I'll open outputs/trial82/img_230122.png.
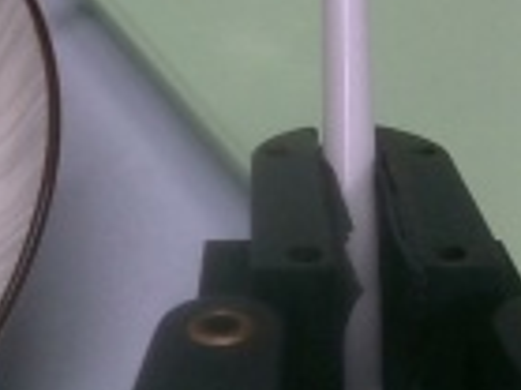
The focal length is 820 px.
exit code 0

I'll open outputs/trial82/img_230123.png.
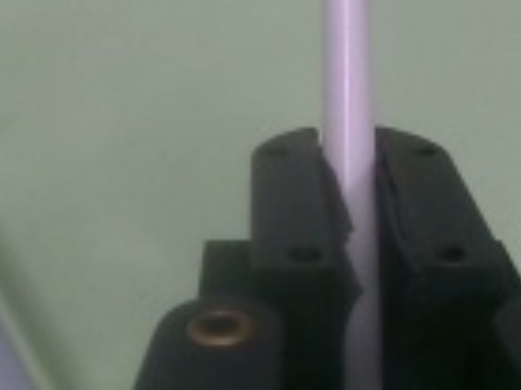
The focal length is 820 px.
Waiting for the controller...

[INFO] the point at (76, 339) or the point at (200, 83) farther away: The point at (200, 83).
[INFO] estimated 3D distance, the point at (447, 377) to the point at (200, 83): 12 cm.
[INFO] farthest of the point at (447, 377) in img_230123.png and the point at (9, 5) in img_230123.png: The point at (9, 5) in img_230123.png.
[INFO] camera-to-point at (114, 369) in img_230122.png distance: 16 cm.
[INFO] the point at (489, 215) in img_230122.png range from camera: 19 cm.
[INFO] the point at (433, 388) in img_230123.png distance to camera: 8 cm.
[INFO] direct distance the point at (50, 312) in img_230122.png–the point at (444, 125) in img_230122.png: 10 cm.
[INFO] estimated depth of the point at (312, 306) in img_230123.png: 8 cm.
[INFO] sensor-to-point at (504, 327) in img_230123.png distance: 7 cm.
